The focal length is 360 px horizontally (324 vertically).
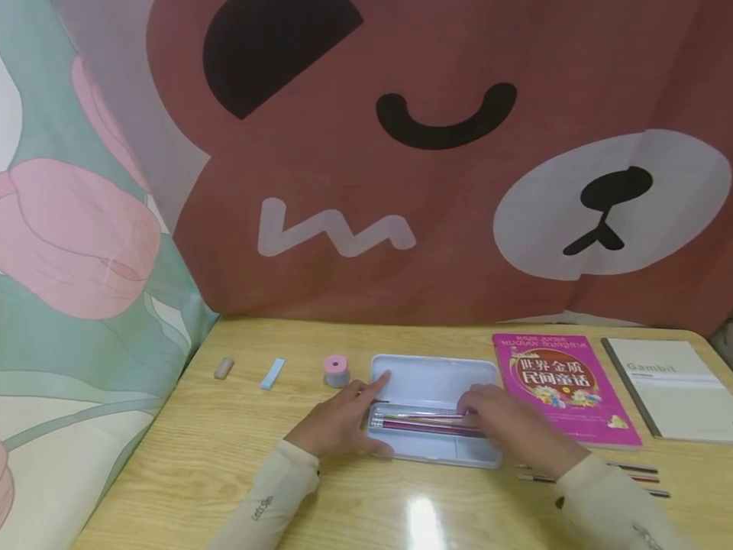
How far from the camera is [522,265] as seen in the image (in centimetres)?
65.9

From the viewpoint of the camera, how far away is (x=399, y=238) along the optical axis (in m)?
0.644

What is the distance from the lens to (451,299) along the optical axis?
2.414 feet

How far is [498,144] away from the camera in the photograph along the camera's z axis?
532mm

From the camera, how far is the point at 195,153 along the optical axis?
21.78 inches

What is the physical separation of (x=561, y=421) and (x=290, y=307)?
0.536m

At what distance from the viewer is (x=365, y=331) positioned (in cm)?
77.8

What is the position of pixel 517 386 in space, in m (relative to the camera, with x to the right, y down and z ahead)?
(0.261, 0.214, 0.641)

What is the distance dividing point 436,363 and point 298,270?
1.051ft

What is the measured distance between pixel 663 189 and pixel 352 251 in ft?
1.586

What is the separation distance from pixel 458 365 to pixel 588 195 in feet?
1.154

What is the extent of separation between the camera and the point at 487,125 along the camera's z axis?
51.6 centimetres

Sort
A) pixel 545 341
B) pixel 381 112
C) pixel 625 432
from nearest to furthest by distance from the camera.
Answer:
pixel 381 112, pixel 625 432, pixel 545 341

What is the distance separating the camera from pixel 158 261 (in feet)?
2.117

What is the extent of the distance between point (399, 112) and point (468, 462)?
569mm

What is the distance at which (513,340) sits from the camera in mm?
719

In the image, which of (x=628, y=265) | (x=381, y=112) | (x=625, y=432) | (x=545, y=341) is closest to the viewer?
(x=381, y=112)

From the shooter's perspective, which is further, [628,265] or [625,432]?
[628,265]

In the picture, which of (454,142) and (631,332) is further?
(631,332)

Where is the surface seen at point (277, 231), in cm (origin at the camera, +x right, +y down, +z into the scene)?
(-16.0, -8.8, 64.2)

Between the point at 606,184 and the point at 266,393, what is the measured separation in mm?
678

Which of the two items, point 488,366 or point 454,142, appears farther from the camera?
point 488,366

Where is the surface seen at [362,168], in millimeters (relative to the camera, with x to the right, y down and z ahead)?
(-7, -184, 562)
